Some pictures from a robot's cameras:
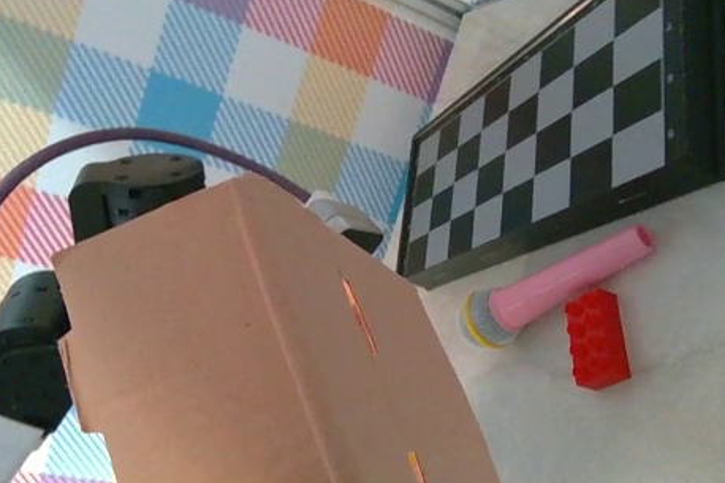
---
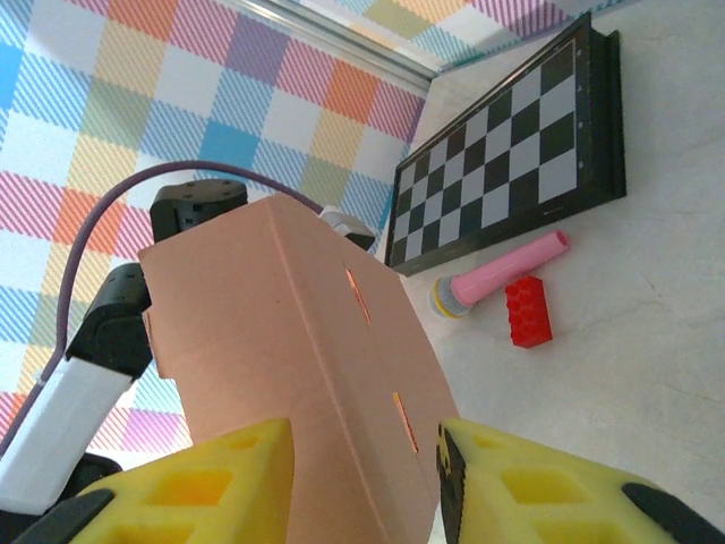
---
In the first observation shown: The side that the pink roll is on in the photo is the right.
